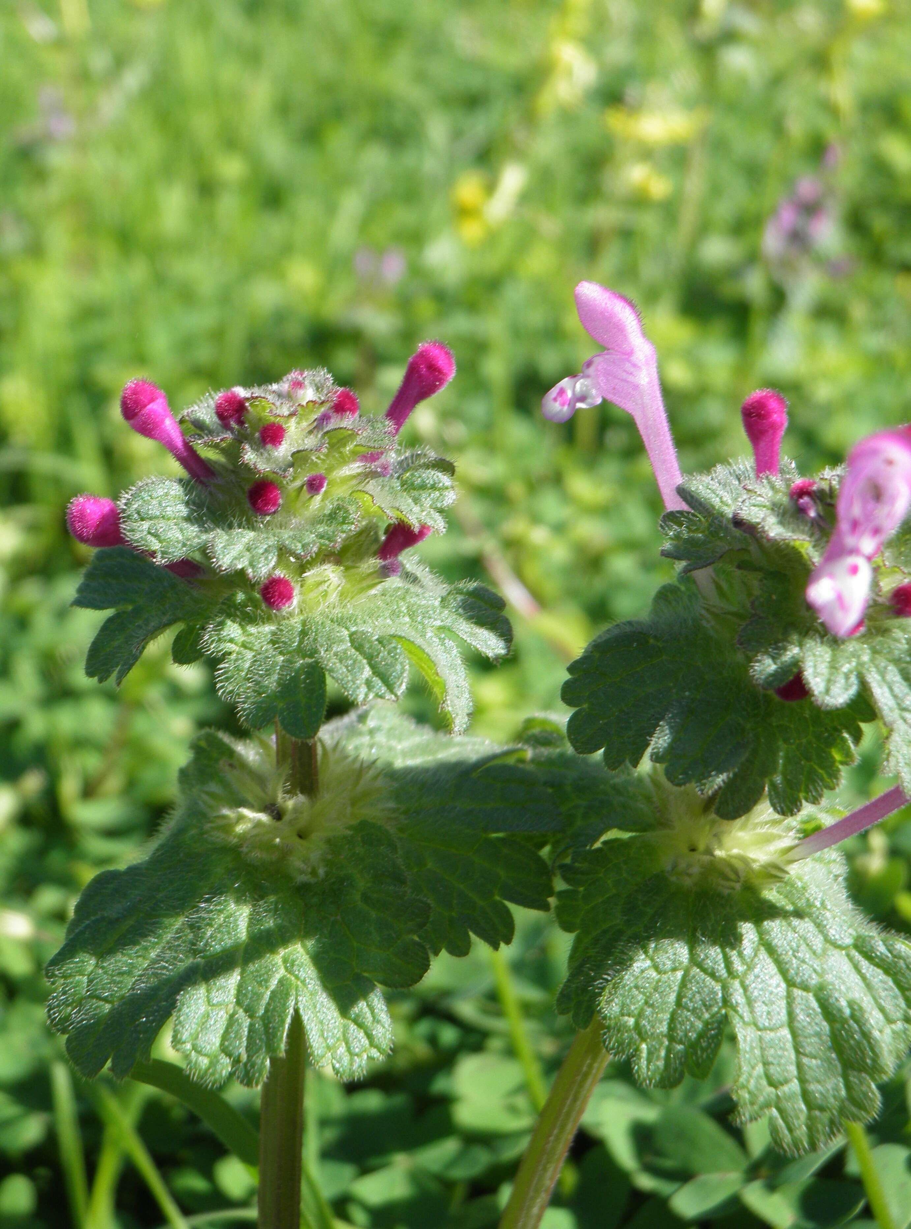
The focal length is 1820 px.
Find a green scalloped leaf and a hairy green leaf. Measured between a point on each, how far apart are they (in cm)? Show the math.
Green scalloped leaf: pixel (291, 927), depth ≈ 8.7 cm
Hairy green leaf: pixel (703, 712), depth ≈ 8.0 cm
Offset across the image ≈ 2.1 cm
Depth offset = 8.7 − 8.0 = 0.7 cm
Distance = √(offset across the image² + depth offset²) = √(2.1² + 0.7²) = 2.2 cm
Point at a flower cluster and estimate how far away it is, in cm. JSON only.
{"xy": [289, 548], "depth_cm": 8.2}
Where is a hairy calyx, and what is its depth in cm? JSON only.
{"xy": [290, 812], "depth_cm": 9.1}
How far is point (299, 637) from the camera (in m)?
0.083
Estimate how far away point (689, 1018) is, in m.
0.084
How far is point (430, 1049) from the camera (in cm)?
12.5
